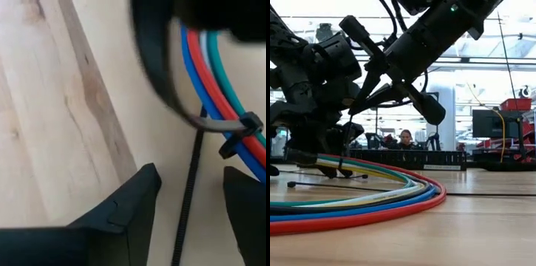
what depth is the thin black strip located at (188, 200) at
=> 102mm
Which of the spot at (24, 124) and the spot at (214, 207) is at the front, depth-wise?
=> the spot at (214, 207)
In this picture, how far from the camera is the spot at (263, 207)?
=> 63mm
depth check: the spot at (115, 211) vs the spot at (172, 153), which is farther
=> the spot at (172, 153)
